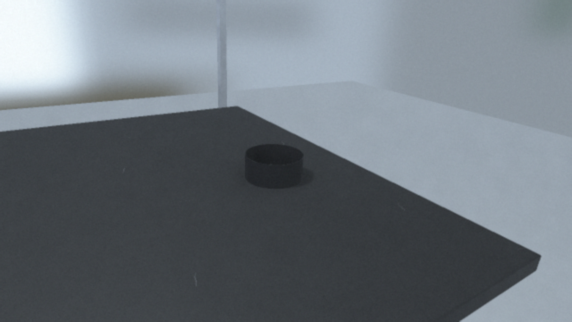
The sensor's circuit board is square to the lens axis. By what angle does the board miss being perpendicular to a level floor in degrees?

22

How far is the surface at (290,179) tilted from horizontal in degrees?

89

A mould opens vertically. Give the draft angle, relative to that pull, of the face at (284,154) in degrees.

0

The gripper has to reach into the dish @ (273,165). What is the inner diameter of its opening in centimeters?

11

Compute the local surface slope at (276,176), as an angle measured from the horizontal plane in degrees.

90

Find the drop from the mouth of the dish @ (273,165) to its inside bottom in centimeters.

5

